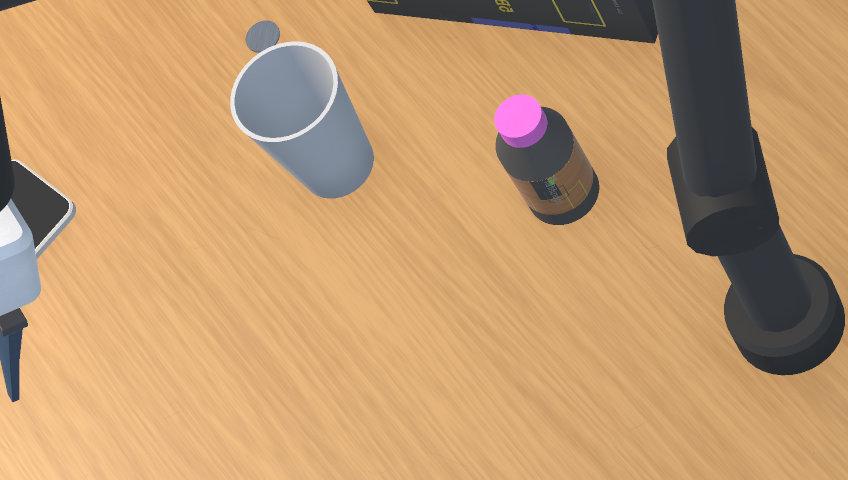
- What's the camera depth reading for the cup at pixel (293, 103)?
- About 1.8 meters.
- Let me know the depth of pixel (658, 174).
- Close to 1.7 meters.
- For this image, determine the depth of the coin at pixel (262, 36).
- Approximately 1.9 meters.
